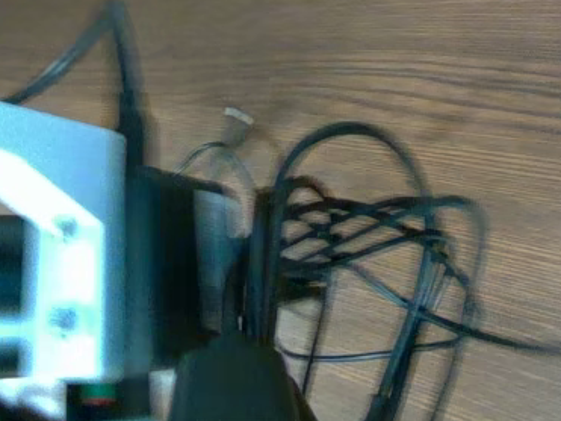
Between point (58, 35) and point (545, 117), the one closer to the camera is point (545, 117).
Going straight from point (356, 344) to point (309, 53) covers 20.0cm.
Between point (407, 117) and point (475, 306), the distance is 12.2cm.
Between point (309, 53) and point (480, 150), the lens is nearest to point (480, 150).
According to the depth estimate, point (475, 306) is 28.8cm from the camera.
